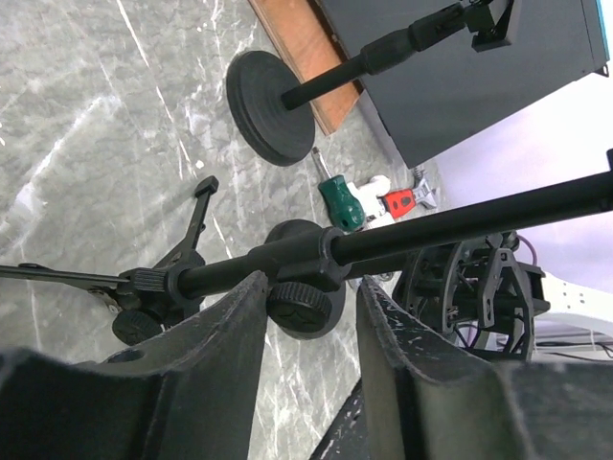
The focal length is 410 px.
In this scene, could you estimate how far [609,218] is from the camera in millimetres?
744

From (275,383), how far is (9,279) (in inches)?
7.83

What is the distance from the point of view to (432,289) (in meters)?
0.22

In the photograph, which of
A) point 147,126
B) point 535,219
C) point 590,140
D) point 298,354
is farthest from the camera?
point 590,140

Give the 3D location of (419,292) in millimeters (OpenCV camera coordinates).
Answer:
(63, 35, 228)

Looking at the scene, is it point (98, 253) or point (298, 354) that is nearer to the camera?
point (98, 253)

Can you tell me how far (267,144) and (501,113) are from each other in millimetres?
351

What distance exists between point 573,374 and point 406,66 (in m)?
0.53

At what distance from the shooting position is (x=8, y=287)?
20.4 cm

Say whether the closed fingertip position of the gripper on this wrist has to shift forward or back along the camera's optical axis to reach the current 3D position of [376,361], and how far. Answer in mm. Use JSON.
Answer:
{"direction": "back", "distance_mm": 63}

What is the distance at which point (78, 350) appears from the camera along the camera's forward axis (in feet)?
0.73

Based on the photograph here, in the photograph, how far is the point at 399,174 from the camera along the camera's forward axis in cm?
63.3

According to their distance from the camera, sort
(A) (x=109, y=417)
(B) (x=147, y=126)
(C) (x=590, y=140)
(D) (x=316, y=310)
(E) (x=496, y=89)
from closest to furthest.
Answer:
1. (A) (x=109, y=417)
2. (D) (x=316, y=310)
3. (B) (x=147, y=126)
4. (E) (x=496, y=89)
5. (C) (x=590, y=140)

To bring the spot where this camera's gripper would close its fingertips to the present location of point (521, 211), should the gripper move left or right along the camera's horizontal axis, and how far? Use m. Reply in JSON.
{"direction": "right", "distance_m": 0.057}

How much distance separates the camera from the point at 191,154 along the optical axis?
0.31 m

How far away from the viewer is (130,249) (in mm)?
258

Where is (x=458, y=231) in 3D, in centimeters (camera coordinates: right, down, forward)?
(4.6, 0.0, 12.2)

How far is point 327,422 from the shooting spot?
0.37 metres

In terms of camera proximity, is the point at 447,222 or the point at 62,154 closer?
the point at 447,222

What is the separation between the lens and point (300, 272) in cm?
14.0

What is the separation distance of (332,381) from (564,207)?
326 mm

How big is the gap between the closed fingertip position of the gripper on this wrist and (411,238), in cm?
4.0

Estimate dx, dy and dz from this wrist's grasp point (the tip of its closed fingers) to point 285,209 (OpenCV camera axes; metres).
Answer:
(-0.021, -0.038, 0.240)

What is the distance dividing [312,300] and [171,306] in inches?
3.32

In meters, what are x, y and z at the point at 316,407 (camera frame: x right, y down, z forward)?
(0.009, 0.157, 0.364)

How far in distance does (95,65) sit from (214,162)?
0.10 metres

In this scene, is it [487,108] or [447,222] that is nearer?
[447,222]
